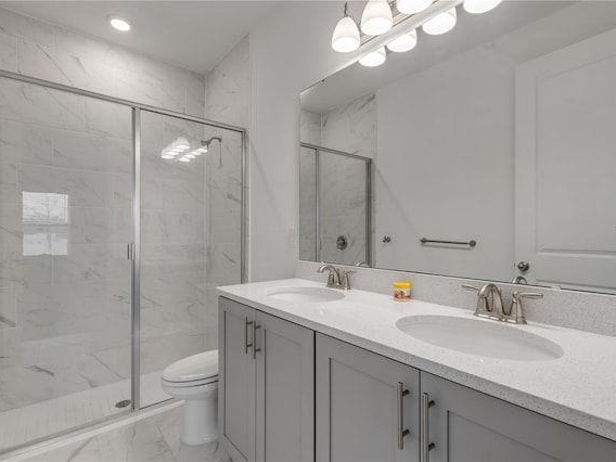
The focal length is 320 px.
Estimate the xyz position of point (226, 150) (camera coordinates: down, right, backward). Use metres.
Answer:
(-0.65, -0.65, -2.58)

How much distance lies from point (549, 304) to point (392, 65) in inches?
46.1

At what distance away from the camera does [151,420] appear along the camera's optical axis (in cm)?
200

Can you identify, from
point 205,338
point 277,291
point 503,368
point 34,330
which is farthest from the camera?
point 205,338

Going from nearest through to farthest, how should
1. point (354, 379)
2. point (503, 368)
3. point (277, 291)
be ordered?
point (503, 368), point (354, 379), point (277, 291)

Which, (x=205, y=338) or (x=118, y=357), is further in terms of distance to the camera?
(x=205, y=338)

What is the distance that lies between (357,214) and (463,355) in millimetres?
1017

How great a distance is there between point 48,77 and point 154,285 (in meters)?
1.66

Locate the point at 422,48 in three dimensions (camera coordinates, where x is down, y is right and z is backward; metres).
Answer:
(-0.78, 0.49, -1.37)

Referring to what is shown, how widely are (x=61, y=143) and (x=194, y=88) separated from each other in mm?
1251

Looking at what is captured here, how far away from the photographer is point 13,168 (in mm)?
2058

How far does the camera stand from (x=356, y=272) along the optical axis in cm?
165

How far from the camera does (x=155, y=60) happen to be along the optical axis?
2781mm

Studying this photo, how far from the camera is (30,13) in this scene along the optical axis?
221 cm

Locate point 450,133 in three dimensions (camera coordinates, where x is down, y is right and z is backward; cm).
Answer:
(-39, 57, -128)

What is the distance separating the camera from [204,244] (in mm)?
2641

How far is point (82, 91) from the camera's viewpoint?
1874mm

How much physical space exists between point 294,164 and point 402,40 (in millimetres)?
902

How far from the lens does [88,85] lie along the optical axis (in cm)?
246

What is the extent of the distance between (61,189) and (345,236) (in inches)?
77.3

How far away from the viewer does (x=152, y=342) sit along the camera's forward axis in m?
2.48

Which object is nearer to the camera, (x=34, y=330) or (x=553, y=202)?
(x=553, y=202)

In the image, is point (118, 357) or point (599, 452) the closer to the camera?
point (599, 452)
